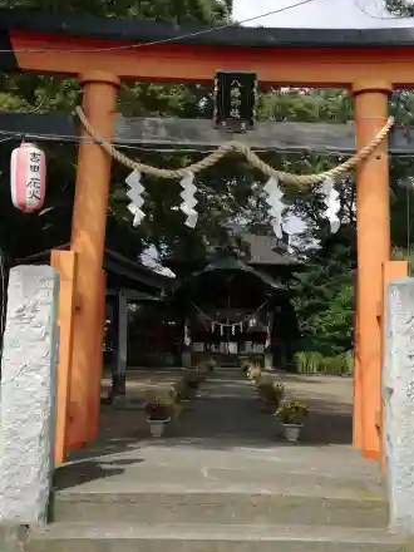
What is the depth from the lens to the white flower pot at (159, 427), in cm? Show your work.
Edge pixels: (147, 421), (170, 421)
Physical span parallel to the image plane ~ 30.1 cm
Span in the image = 170 - 147 = 23 px
Focal length ~ 720 px
Depth = focal length * physical span / span in the image = 720 * 30.1 / 23 = 942.3 cm
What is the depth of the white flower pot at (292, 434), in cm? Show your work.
Edge pixels: (282, 426), (302, 426)
Physical span parallel to the image plane ~ 27.4 cm
Span in the image = 302 - 282 = 20 px
Depth = focal length * physical span / span in the image = 720 * 27.4 / 20 = 986.4 cm
